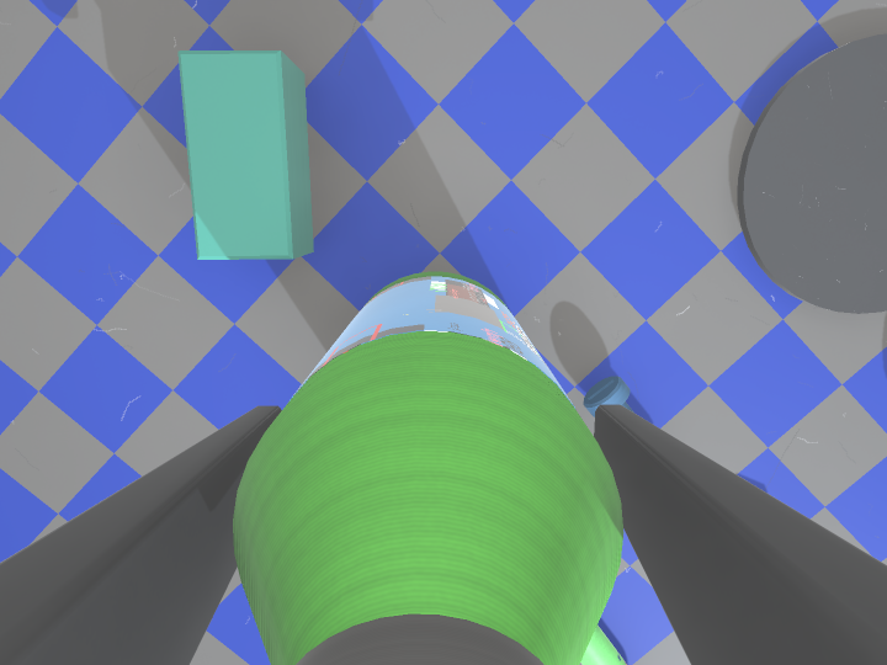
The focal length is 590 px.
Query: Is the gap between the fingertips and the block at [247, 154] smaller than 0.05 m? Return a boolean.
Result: false
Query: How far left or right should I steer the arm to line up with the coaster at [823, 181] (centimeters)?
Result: right: 12 cm
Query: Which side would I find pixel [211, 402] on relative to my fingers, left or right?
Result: left
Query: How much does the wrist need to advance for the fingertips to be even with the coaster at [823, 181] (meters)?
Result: 0.05 m
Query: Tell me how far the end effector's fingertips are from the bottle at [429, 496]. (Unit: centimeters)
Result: 8 cm
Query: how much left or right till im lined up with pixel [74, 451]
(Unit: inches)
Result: left: 5 in
